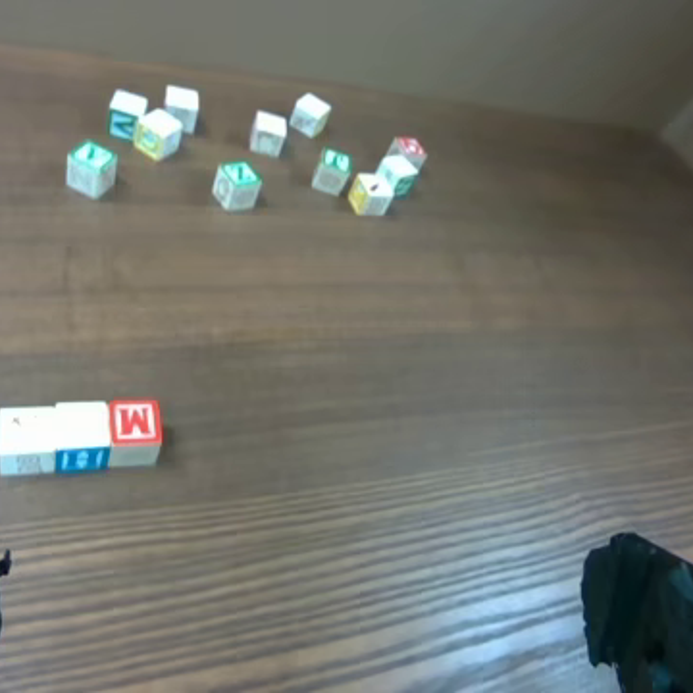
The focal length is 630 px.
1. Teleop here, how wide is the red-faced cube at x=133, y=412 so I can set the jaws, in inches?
Just about 1.1 in.
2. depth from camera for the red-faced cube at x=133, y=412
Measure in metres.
The red-faced cube at x=133, y=412 sits about 0.381 m away.
